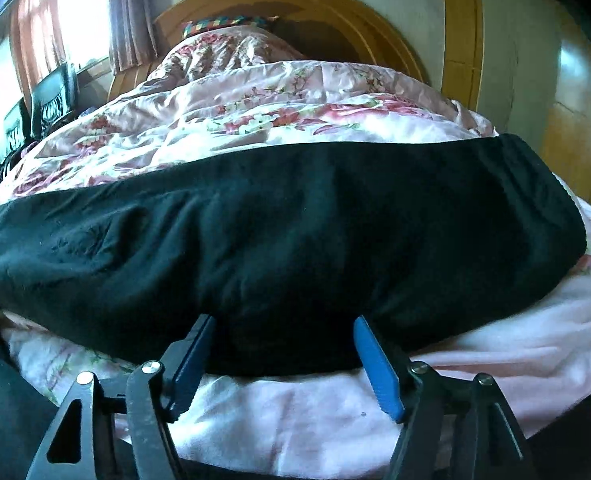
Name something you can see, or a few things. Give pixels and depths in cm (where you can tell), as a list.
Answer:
- curved wooden headboard (327,18)
- black pants (287,234): 12.2 cm
- pink floral quilt (247,110)

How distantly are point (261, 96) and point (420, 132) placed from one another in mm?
304

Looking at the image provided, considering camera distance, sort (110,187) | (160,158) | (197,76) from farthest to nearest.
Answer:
(197,76) → (160,158) → (110,187)

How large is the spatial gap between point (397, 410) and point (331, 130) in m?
0.24

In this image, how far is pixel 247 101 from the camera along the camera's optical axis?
38.5 cm

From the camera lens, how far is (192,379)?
0.237ft

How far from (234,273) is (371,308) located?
0.215 ft

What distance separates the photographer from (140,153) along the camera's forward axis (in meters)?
0.27

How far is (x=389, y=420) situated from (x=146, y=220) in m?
0.18

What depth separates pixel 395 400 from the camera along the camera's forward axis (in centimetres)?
6.0

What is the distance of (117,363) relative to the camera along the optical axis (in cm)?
9.8

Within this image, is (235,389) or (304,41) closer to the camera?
(235,389)

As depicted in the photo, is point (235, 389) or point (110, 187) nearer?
point (235, 389)

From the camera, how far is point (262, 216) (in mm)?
130

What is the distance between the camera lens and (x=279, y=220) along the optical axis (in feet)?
0.42

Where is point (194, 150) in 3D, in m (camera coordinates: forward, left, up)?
(0.235, 0.107, 0.097)

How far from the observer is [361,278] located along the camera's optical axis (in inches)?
4.27

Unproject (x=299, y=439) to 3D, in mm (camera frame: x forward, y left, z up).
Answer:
(67, -2, -72)
